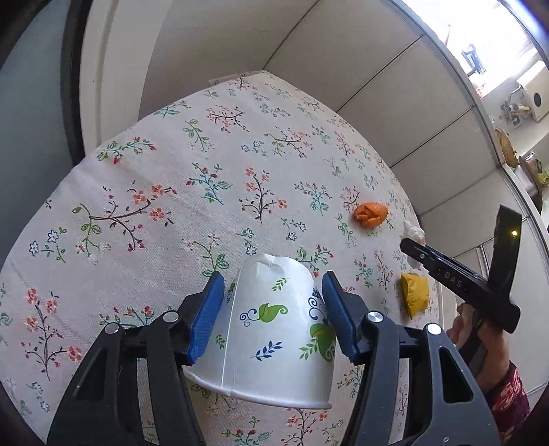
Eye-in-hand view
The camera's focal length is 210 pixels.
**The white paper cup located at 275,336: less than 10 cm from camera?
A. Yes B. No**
A

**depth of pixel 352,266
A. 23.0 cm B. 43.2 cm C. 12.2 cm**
A

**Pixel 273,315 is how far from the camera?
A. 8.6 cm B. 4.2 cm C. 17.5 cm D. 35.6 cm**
A

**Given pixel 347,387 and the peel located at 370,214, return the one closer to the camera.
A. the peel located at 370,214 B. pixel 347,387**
B

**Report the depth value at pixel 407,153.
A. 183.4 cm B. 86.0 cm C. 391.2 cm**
B

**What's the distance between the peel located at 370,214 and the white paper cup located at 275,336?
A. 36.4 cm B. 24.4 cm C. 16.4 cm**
B

